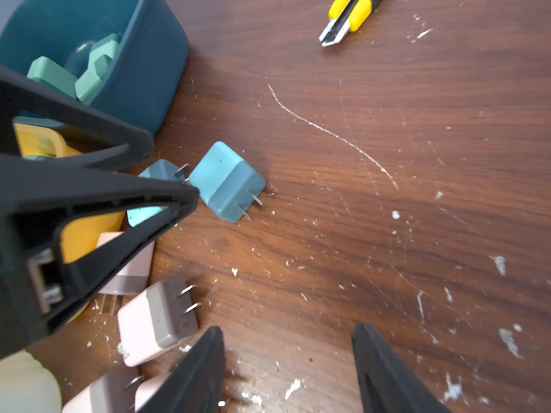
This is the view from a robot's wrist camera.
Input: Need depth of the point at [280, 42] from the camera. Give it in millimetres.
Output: 242 mm.
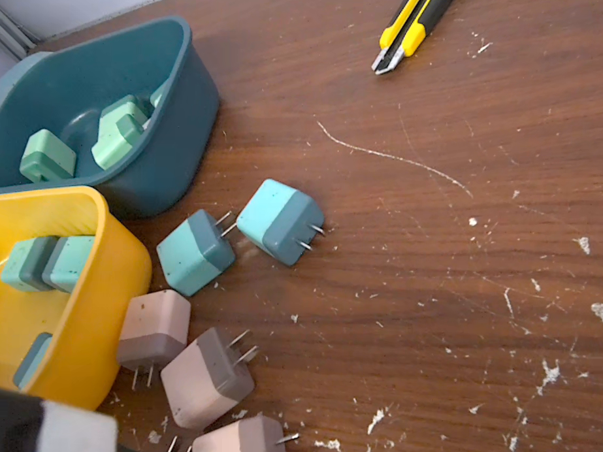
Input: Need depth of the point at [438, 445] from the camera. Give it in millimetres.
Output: 213 mm.
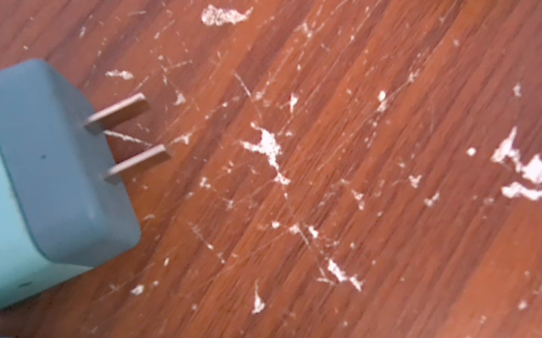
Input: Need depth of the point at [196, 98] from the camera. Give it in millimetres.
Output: 125 mm.
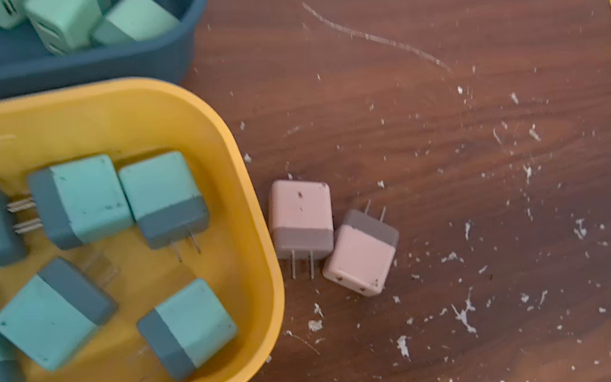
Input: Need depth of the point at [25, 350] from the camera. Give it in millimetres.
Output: 196 mm.
